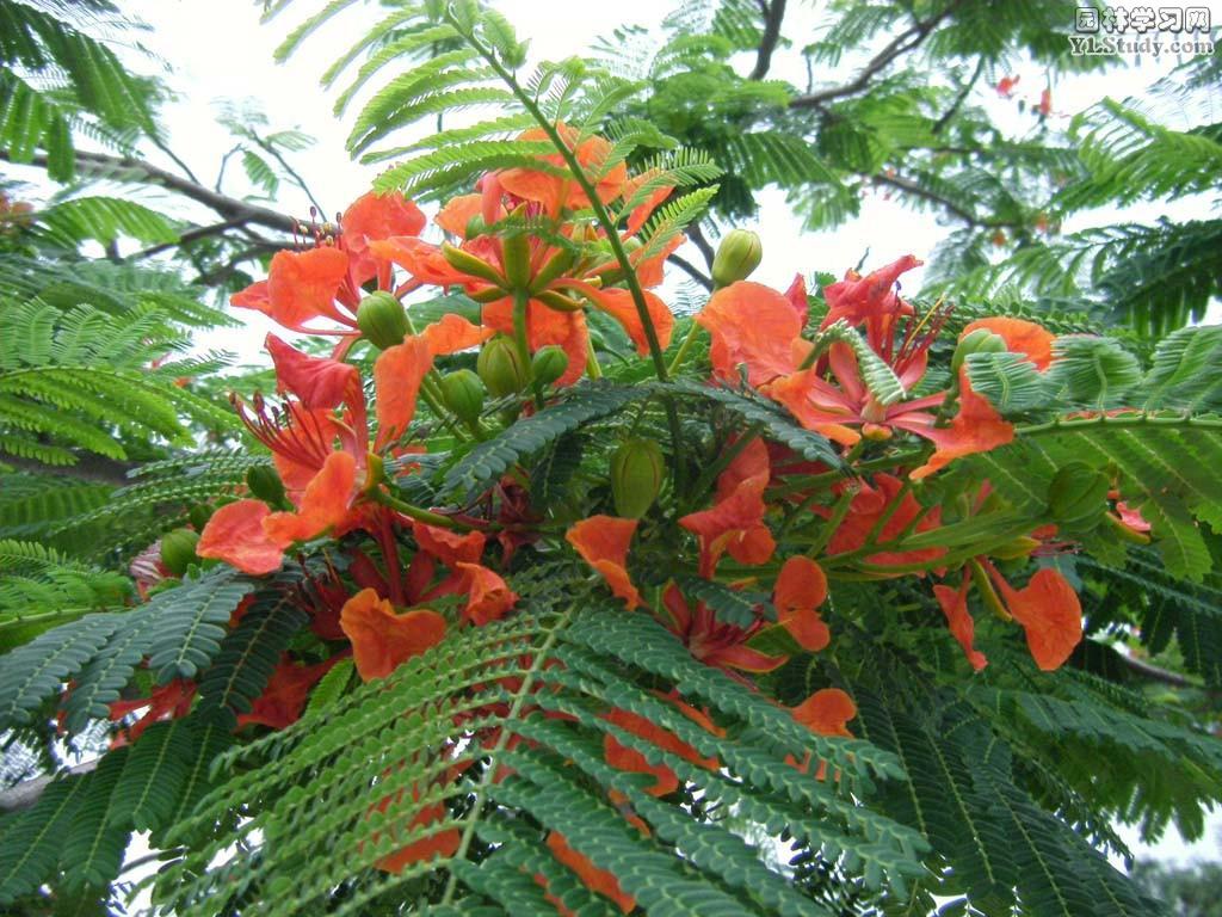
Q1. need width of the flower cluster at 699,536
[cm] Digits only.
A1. 32.8

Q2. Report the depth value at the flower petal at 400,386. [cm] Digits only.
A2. 61.1

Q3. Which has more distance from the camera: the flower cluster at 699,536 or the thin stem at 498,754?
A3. flower cluster

